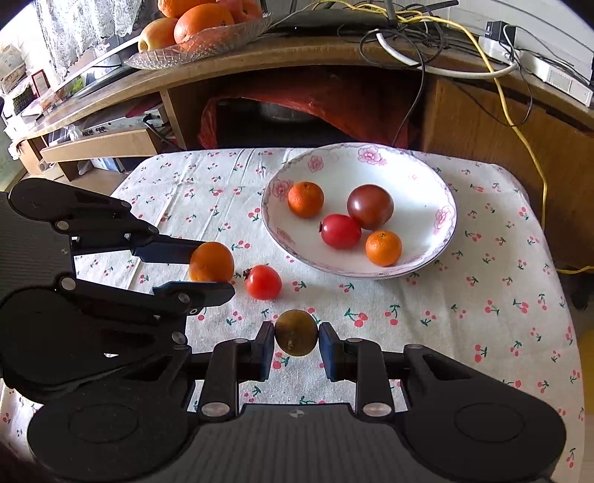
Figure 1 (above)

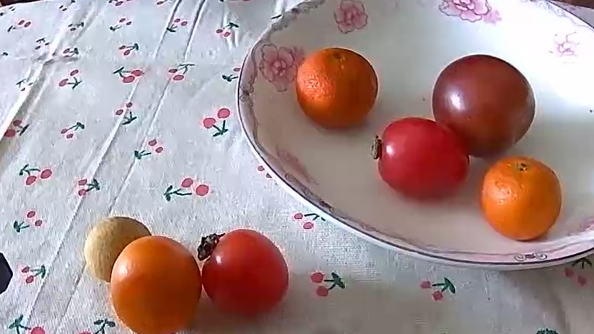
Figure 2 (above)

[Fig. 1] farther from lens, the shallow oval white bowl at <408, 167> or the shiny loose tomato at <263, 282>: The shallow oval white bowl
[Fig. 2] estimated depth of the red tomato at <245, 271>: 16.7 cm
